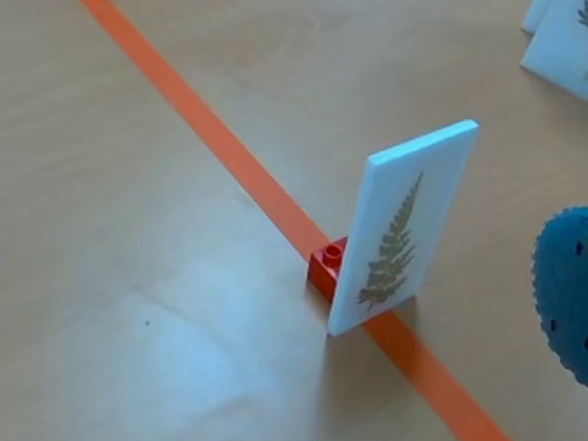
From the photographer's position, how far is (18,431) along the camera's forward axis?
283 mm

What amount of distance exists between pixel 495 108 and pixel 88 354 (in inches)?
11.75

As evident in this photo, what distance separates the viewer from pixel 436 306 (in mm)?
355

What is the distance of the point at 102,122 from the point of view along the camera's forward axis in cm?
40.4

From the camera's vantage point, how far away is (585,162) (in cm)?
43.8

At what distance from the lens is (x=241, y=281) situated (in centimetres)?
34.7

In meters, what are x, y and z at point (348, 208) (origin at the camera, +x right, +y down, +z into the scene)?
(0.029, -0.007, 0.388)

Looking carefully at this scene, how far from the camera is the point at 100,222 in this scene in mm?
358

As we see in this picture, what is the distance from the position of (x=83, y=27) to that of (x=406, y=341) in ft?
0.980

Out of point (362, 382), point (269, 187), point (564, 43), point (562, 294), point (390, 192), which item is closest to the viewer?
point (562, 294)

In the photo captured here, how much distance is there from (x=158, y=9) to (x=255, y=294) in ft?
0.797

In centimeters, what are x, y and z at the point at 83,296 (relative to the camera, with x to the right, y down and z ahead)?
(-10.3, 3.7, 32.8)

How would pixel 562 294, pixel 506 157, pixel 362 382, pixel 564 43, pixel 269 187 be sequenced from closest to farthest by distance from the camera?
1. pixel 562 294
2. pixel 362 382
3. pixel 269 187
4. pixel 506 157
5. pixel 564 43

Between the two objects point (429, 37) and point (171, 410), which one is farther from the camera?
point (429, 37)

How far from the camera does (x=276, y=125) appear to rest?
42.1 cm

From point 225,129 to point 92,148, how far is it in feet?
0.264

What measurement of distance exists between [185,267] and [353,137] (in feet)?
0.459

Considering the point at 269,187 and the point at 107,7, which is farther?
the point at 107,7

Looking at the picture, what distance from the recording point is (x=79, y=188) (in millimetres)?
370

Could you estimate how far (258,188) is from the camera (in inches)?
15.28

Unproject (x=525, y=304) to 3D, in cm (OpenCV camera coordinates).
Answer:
(11.5, 4.2, 36.2)

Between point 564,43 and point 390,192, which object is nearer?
point 390,192

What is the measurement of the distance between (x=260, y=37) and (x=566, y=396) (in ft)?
0.948
